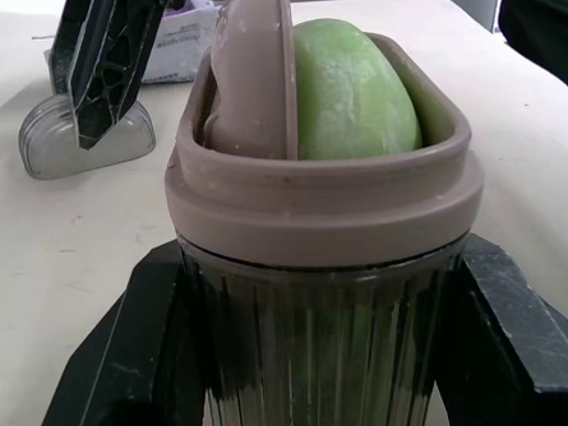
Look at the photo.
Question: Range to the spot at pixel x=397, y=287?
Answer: 6.5 centimeters

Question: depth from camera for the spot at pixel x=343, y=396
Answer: 7.1 centimeters

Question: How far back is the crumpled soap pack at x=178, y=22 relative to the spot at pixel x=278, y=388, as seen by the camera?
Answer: 25.6 centimeters

